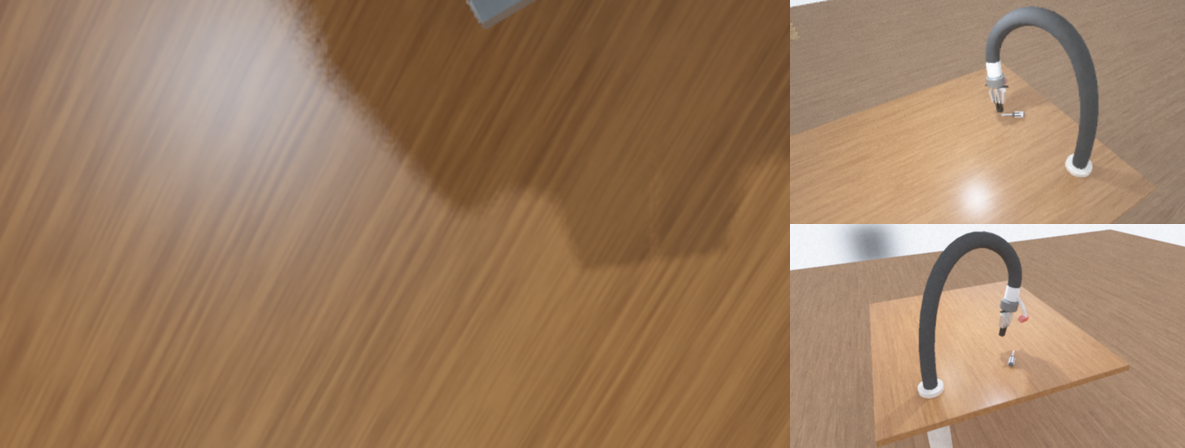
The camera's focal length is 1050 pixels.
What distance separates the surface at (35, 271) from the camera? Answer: 0.165 meters
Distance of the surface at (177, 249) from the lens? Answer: 0.166 meters
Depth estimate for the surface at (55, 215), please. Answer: 0.162 meters
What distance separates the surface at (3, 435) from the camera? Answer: 0.175 meters
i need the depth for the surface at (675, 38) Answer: 0.158 meters
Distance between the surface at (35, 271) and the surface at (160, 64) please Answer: 0.037 meters
